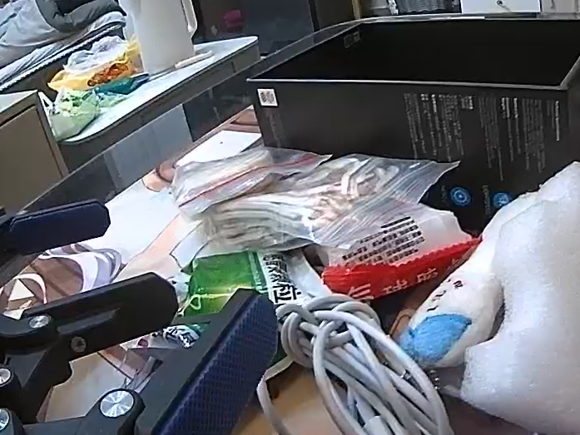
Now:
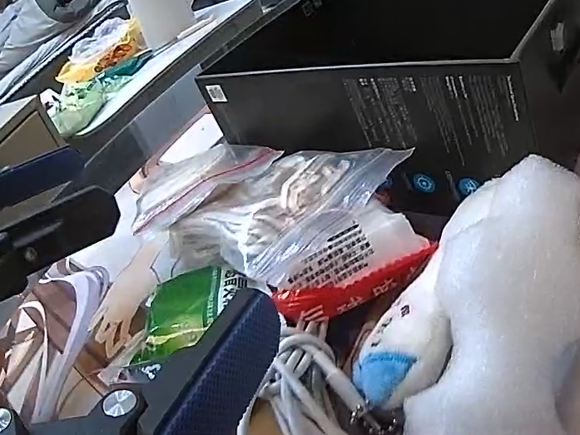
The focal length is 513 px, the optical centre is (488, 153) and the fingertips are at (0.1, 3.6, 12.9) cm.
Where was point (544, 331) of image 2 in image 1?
out of view
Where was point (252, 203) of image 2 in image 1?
[309, 189]
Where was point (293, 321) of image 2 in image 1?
[343, 294]
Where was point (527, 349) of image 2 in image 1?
[573, 314]
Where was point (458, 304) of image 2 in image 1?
[514, 274]
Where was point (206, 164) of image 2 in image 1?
[244, 162]
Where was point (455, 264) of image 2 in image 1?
[510, 242]
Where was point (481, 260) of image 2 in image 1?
[539, 235]
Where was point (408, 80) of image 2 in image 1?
[467, 98]
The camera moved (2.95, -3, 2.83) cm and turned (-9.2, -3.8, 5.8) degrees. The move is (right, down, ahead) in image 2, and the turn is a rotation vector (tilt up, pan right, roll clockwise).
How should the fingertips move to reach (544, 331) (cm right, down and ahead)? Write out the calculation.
Match in image 1: out of view, so can't triangulate
Depth ≈ 12.4 cm
Right of the camera ≈ 1.4 cm
Down from the camera ≈ 4.5 cm
From the fingertips = (right, down, depth) − fingertips = (1.4, 4.5, 12.4) − (0.1, 3.6, 12.9) = (1.3, 0.9, -0.5) cm
Between the fingers? yes
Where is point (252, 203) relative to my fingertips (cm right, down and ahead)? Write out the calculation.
Match in image 1: (309, 189)
Lens distortion: too large to triangulate
Depth ≈ 18.0 cm
Right of the camera ≈ -9.0 cm
Down from the camera ≈ 1.9 cm
From the fingertips = (right, down, depth) − fingertips = (-9.0, 1.9, 18.0) − (0.1, 3.6, 12.9) = (-9.1, -1.7, 5.1) cm
Between the fingers? no
